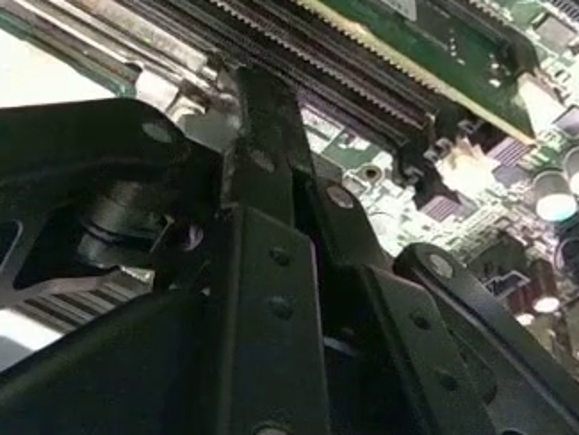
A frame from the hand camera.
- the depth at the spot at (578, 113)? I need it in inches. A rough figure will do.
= 6
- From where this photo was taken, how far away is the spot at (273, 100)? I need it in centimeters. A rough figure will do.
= 14
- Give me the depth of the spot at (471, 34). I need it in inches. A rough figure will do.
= 5
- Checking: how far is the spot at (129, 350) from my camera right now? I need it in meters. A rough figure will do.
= 0.08
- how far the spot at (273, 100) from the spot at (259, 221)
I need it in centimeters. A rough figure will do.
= 5
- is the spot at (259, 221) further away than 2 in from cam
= yes
